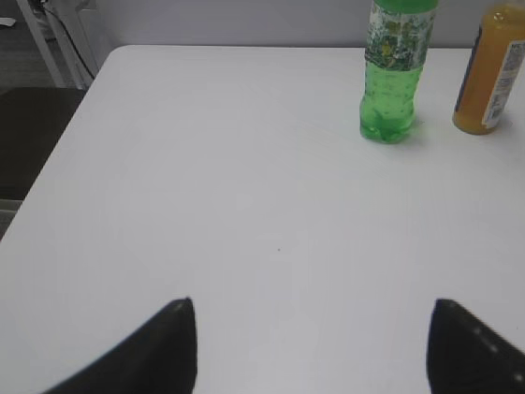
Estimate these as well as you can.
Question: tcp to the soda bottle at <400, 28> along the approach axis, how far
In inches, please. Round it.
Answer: Around 12 in forward.

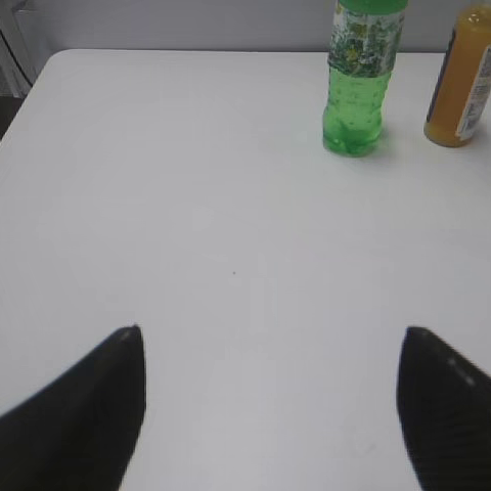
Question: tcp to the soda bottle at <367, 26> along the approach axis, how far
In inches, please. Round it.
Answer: Around 12 in forward.

